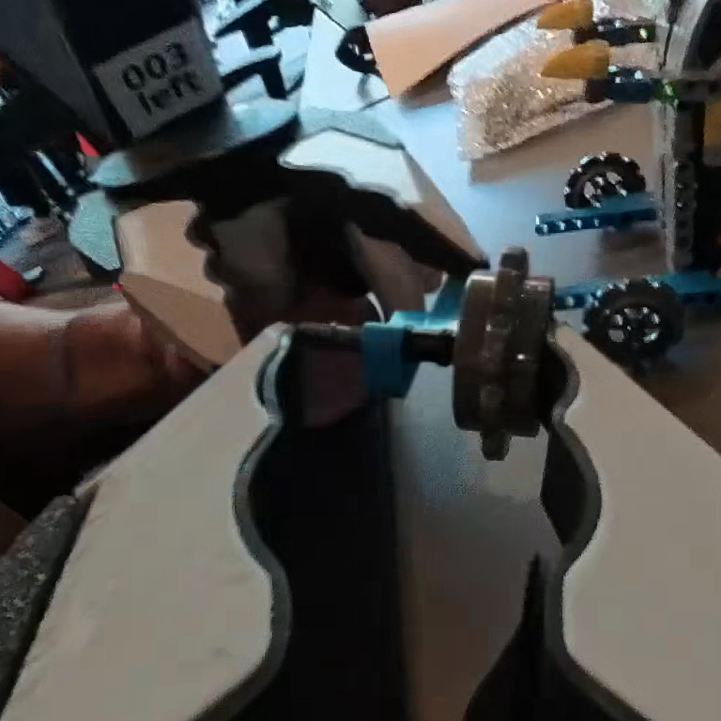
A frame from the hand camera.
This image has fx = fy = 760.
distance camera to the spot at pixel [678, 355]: 296 mm
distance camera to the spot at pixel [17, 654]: 74 mm
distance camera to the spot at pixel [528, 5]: 684 mm
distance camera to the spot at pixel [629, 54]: 474 mm
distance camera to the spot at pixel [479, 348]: 128 mm
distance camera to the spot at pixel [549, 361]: 124 mm
